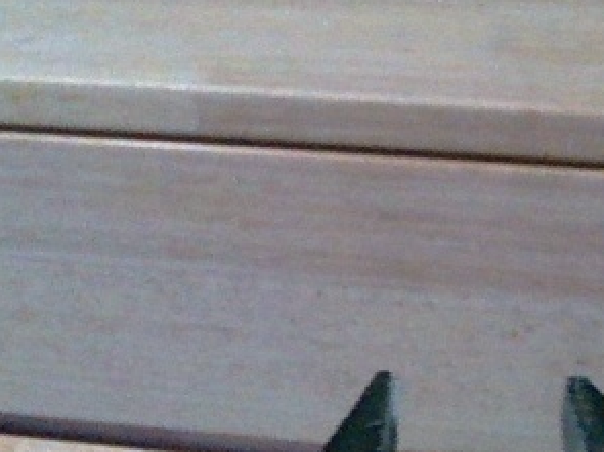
| the spot at pixel (347, 383) camera depth (metres) | 0.304 |
| est. distance the spot at pixel (504, 379) to the spot at pixel (594, 444) (metres) | 0.213 |
| straight-line distance the spot at pixel (527, 330) to the spot at pixel (347, 383) (metres) | 0.071 |
| depth to the spot at pixel (179, 311) (metres) | 0.300 |
